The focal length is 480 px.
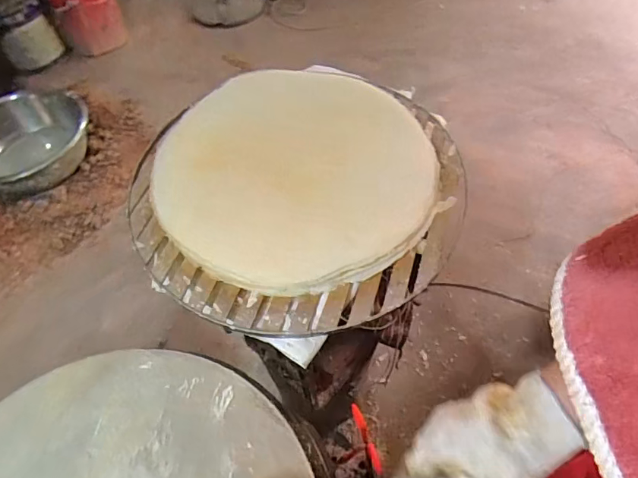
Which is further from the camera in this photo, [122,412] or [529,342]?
[529,342]

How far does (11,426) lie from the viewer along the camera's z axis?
1.499ft

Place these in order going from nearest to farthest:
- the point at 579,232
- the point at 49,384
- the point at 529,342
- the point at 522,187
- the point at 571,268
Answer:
the point at 571,268 < the point at 49,384 < the point at 529,342 < the point at 579,232 < the point at 522,187

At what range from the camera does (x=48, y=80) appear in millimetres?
2441

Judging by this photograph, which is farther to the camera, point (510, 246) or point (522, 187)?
point (522, 187)

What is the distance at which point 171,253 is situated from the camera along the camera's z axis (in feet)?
2.007

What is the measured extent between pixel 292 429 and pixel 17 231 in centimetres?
176.5

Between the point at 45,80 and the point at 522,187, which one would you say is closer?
the point at 522,187

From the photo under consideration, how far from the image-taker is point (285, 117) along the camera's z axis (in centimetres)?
70.7

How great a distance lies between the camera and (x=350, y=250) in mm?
586

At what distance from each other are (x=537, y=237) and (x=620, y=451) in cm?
156.7

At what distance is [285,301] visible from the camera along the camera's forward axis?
22.77 inches

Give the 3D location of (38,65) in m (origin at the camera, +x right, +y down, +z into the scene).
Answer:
(-1.437, -0.888, 2.447)

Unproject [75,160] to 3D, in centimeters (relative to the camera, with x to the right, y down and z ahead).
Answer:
(-100.6, -32.5, 197.5)

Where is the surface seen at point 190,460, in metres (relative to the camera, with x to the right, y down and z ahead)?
(-0.116, 0.200, 0.430)

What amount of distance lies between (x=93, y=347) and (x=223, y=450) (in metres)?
1.398

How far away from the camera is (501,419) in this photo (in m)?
0.368

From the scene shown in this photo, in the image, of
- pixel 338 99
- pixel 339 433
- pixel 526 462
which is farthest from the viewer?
pixel 339 433

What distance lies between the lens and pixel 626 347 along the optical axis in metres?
0.211

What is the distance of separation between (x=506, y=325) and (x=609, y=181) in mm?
820

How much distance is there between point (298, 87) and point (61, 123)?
67.36 inches

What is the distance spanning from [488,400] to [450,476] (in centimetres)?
6.6

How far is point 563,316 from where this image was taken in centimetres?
23.7
